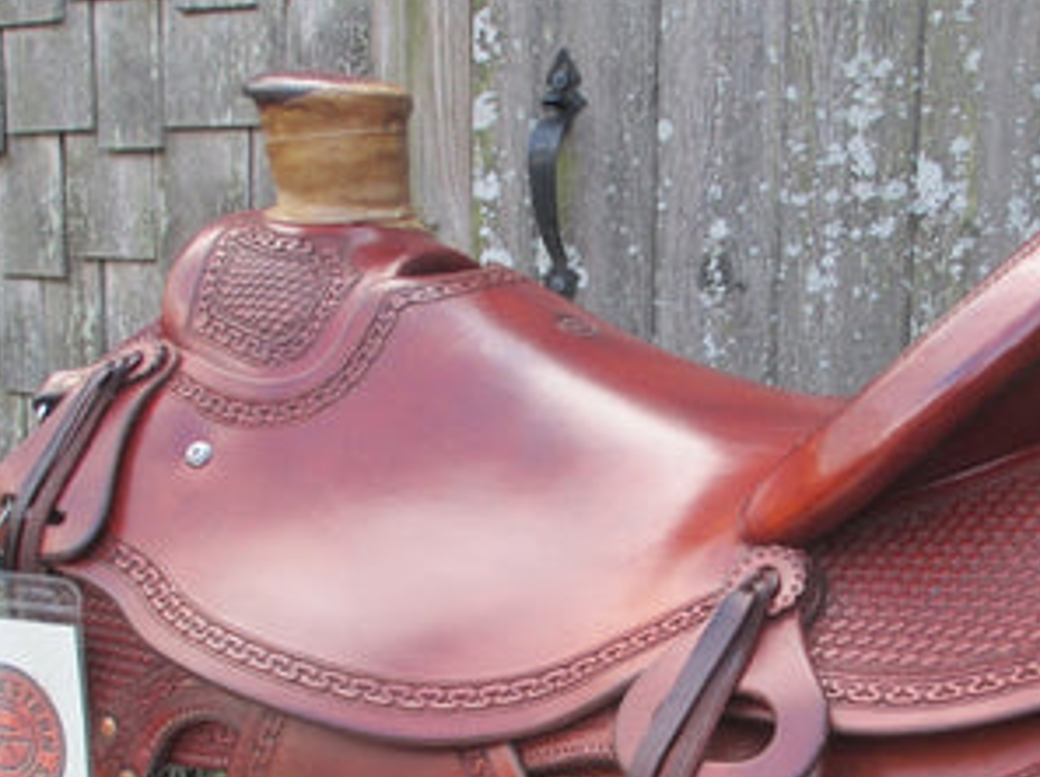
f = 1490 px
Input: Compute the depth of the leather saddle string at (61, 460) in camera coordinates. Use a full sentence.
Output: The estimated depth of the leather saddle string at (61, 460) from the camera is 27.0 in.
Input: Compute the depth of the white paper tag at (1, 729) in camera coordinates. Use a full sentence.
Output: The estimated depth of the white paper tag at (1, 729) from the camera is 25.8 in.
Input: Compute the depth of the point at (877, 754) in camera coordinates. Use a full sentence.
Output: The estimated depth of the point at (877, 754) from the camera is 20.7 in.
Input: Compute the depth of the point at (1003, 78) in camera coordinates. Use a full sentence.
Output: The estimated depth of the point at (1003, 78) from the camera is 39.9 in.
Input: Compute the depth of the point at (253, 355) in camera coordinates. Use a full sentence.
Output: The estimated depth of the point at (253, 355) from the camera is 27.2 in.
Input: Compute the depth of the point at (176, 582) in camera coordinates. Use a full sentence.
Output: The estimated depth of the point at (176, 582) from the camera is 24.8 in.
